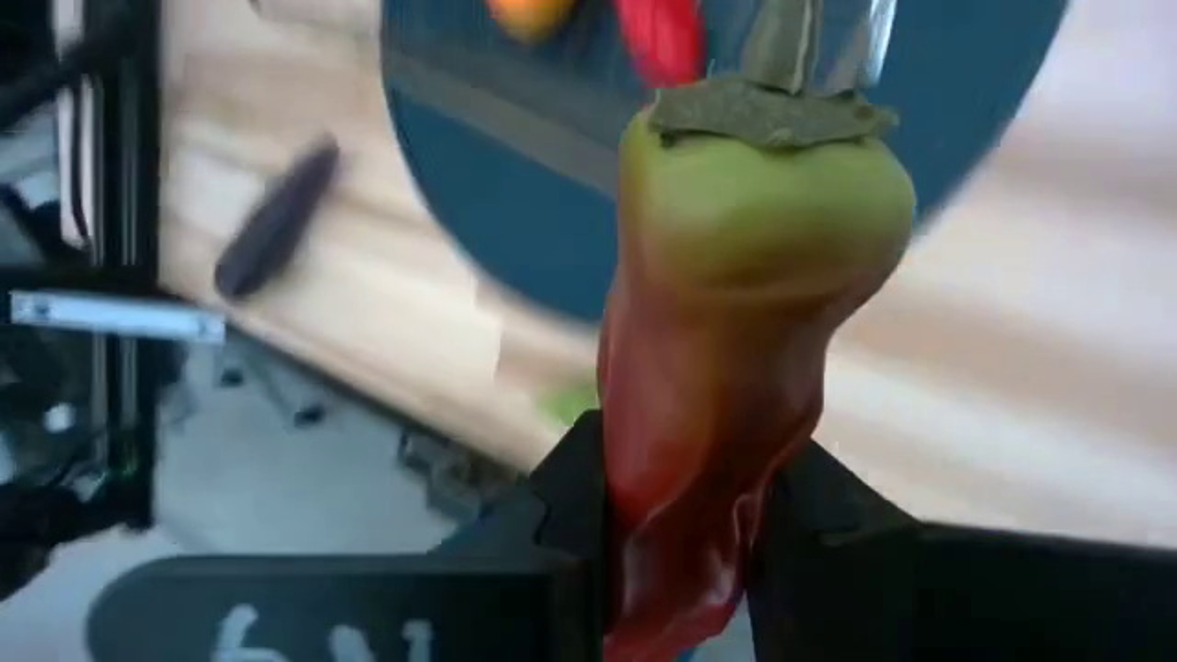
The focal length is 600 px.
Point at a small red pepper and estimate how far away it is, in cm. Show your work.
Pixel: (672, 28)
Edges: (628, 44), (703, 44)
Apparent size = 703 - 628 = 75 px
True size ≈ 4.0 cm
Distance from the camera = focal length * true size / apparent size = 600 * 4.0 / 75 = 32.0 cm
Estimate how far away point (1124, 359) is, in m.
0.250
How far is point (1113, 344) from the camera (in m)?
0.251
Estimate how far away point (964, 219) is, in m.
0.270
